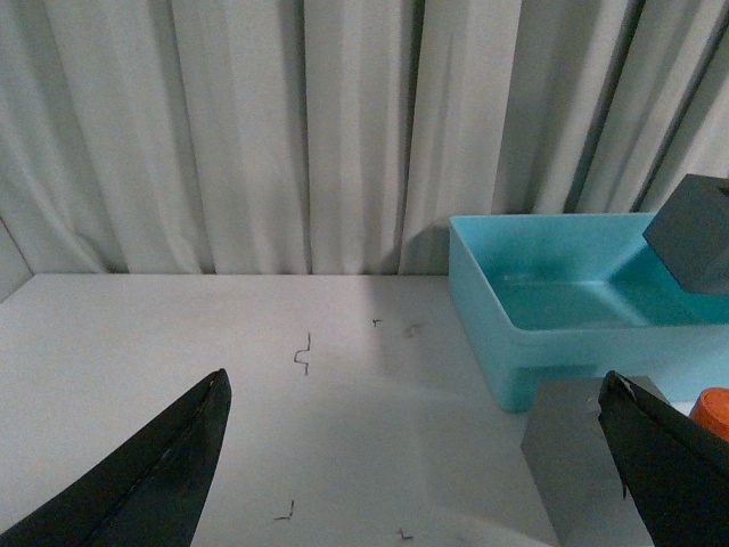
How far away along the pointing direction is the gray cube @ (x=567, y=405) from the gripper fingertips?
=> 16.2 centimetres
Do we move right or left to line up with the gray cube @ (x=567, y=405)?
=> Right
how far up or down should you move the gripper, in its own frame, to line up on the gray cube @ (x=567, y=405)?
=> Down 17.4 centimetres
